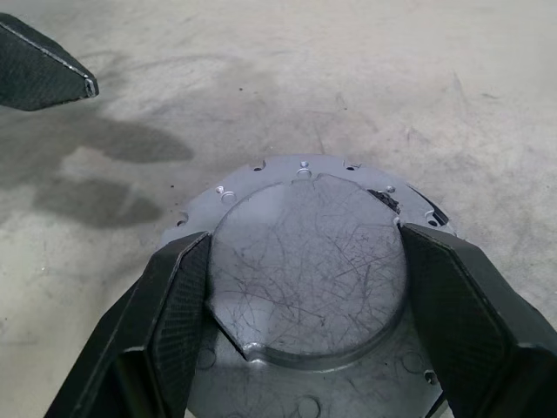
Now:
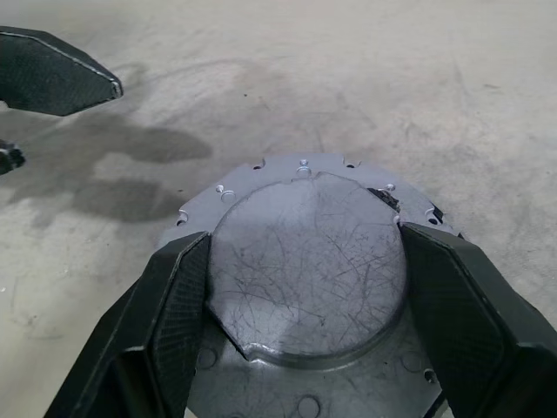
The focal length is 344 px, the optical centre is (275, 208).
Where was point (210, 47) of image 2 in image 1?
[203, 36]
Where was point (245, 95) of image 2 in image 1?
[241, 89]
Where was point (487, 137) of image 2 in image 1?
[488, 147]
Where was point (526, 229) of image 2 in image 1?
[528, 242]
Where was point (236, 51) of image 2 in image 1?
[231, 43]
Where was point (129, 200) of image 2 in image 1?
[115, 194]
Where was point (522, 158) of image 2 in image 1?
[522, 170]
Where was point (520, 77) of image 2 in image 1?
[518, 89]
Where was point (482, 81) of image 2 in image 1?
[481, 90]
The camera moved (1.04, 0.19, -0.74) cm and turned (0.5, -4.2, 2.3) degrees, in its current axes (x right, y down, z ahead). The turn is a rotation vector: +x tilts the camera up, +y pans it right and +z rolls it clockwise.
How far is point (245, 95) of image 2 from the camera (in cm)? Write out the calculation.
In image 1: (241, 89)
Lens distortion: small
With the camera's turn undone = (241, 89) rotated by (-0.5, 4.2, -2.3) degrees = (262, 94)
Parallax in x = 262 - 245 = 17 px
Pixels from centre = 262 - 275 = -13 px
Depth = (focal length × move right - pixels from centre × move ahead) / parallax = (344 × 1.04 - (-13) × (-0.74)) / 17 = (357.76 - 9.62) / 17 = 348.14 / 17 = 20.5 cm
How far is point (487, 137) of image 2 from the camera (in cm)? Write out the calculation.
In image 1: (488, 147)
Lens distortion: small
With the camera's turn undone = (488, 147) rotated by (-0.5, 4.2, -2.3) degrees = (521, 138)
Parallax in x = 521 - 487 = 34 px
Pixels from centre = 521 - 275 = 246 px
Depth = (focal length × move right - pixels from centre × move ahead) / parallax = (344 × 1.04 - 246 × (-0.74)) / 34 = (357.76 - (-182.04)) / 34 = 539.8 / 34 = 15.9 cm
